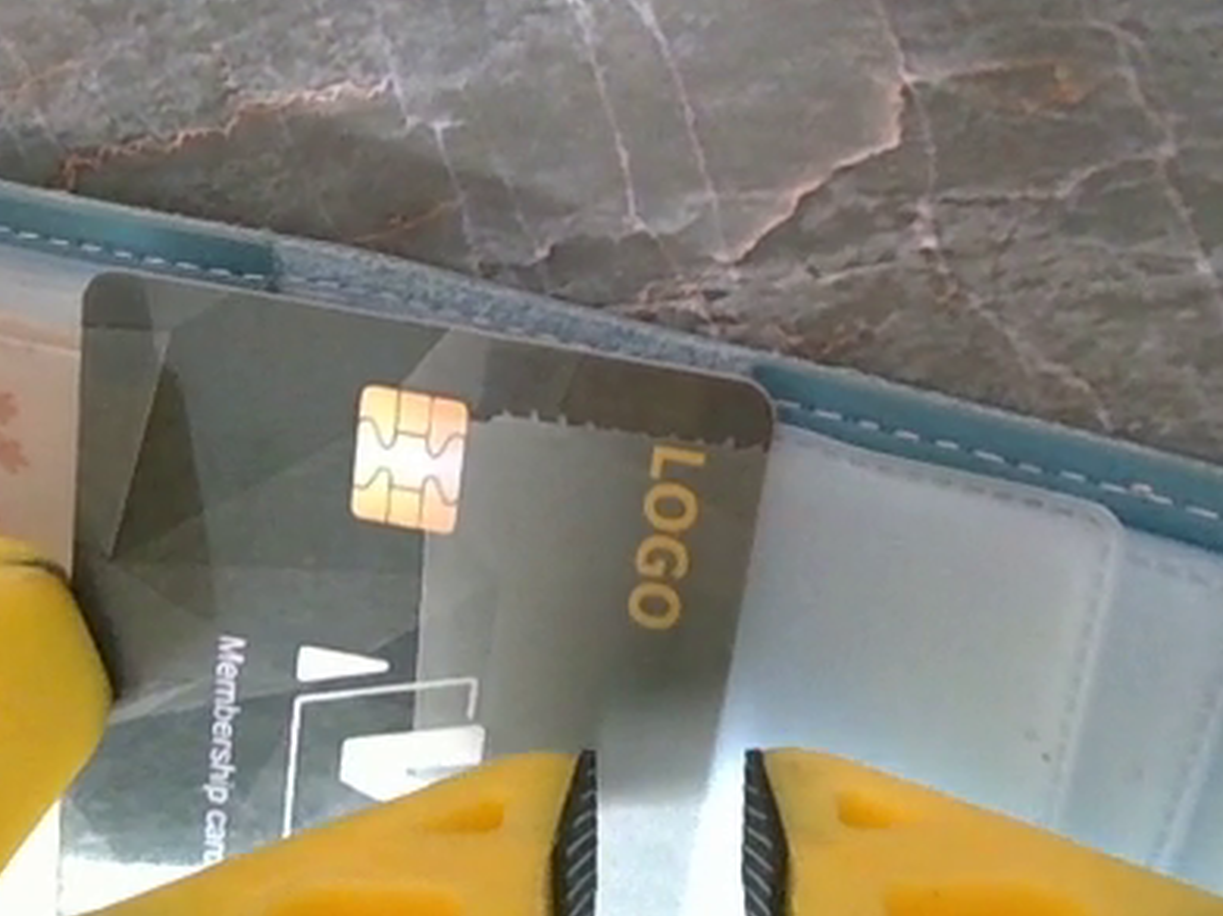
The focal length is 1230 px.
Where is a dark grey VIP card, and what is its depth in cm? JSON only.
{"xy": [392, 554], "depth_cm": 9.7}
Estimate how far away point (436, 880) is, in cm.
7.0
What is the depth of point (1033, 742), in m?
0.09
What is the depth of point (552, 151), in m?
0.10
